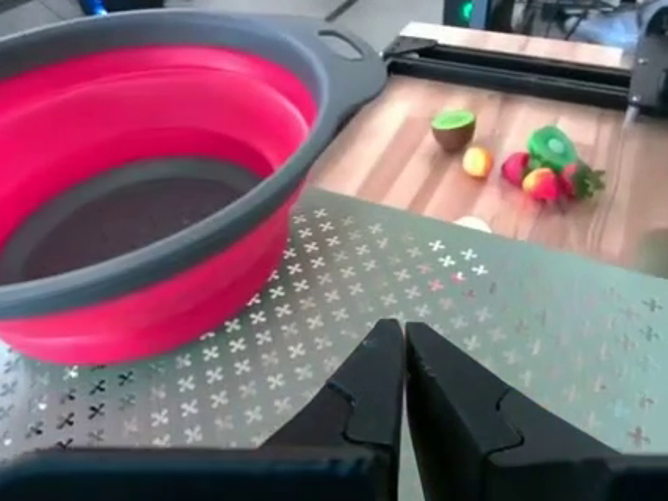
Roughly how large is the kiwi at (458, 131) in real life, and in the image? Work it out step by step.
Real size ~ 4.5 cm
Endpoints: (432, 131), (474, 131)
Size in pixels = 474 - 432 = 42 px
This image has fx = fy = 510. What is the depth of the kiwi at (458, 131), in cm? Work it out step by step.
Depth = focal length * real size / size in pixels = 510 * 4.5 / 42 = 54.6 cm
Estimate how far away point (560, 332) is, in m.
0.206
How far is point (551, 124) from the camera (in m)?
0.597
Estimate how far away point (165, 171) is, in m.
0.261
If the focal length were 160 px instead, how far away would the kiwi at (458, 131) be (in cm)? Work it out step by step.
Depth = focal length * real size / size in pixels = 160 * 4.5 / 42 = 17.1 cm
